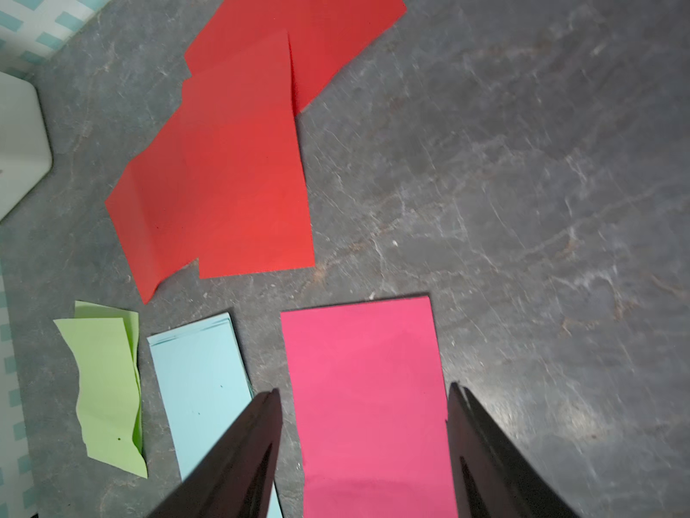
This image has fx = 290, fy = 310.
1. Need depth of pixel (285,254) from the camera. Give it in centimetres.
28.7 centimetres
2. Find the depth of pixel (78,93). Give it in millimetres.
427 millimetres
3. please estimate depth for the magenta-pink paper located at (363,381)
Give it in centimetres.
25.8 centimetres
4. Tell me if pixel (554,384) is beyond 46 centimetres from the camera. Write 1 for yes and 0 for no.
0
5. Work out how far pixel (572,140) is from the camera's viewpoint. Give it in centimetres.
18.2 centimetres
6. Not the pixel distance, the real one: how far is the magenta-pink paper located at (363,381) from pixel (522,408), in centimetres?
12.3 centimetres
